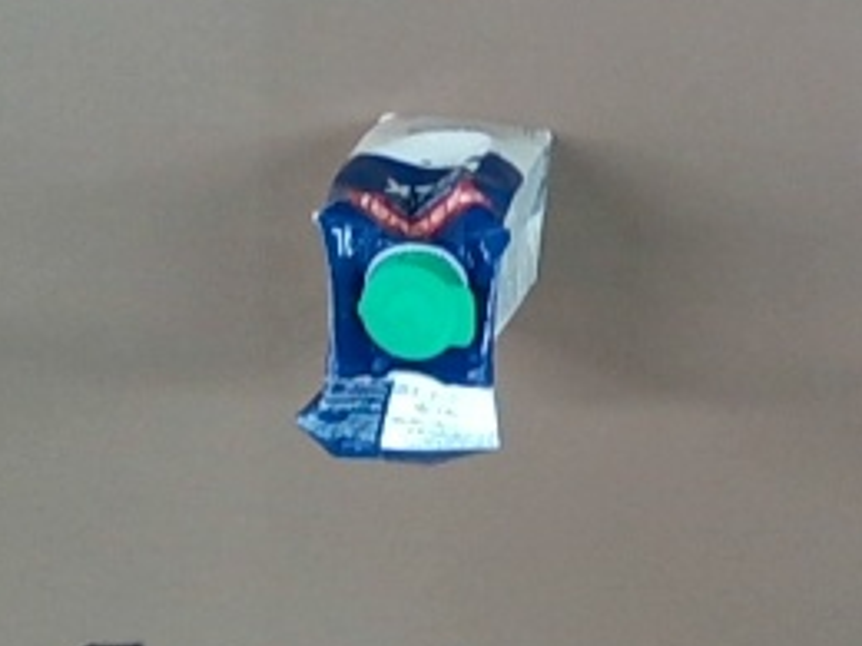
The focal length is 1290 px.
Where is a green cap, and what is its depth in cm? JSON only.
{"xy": [412, 306], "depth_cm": 38.1}
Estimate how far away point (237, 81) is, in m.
0.555
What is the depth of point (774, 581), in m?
0.617
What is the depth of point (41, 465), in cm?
59.5
